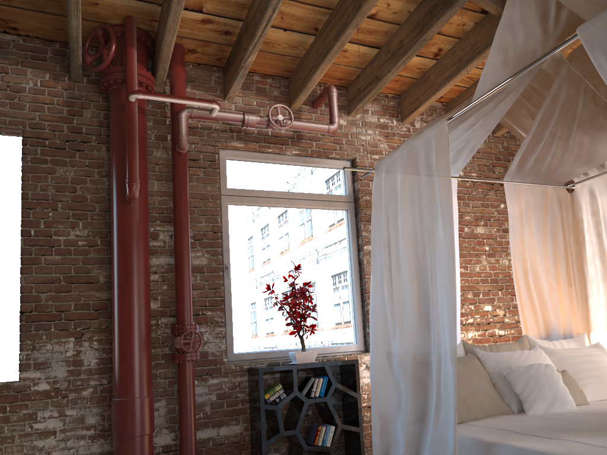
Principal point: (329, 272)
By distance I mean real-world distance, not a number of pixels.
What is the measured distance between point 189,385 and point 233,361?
558 mm

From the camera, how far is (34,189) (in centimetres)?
372

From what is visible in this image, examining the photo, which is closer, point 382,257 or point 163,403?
point 382,257

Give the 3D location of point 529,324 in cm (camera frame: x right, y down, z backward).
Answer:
(146, 38, -381)

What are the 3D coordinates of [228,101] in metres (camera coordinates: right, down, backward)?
(-0.86, -1.46, -4.44)

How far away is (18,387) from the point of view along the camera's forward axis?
11.5 ft

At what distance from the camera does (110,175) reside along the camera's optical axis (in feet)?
12.4

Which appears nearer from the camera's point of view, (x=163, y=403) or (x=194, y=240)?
(x=163, y=403)

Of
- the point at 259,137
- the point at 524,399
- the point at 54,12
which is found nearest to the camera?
the point at 524,399

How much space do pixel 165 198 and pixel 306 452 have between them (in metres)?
2.26

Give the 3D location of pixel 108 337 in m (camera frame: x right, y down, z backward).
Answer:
(-1.60, 0.47, -3.79)

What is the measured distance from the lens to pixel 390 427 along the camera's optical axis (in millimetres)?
3147

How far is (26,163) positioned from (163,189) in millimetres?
945

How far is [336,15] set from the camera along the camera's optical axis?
3.80 metres

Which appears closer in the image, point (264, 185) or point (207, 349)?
point (207, 349)

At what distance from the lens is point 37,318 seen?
11.9ft

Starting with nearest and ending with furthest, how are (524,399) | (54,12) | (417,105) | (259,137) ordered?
(524,399), (54,12), (259,137), (417,105)

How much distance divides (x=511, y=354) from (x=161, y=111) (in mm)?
3232

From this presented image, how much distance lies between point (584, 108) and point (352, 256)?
2.21m

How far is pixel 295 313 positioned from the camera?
4166 millimetres

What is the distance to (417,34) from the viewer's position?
12.8 feet

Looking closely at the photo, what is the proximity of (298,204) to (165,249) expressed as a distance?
1.24 meters

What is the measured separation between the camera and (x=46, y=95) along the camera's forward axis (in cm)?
386
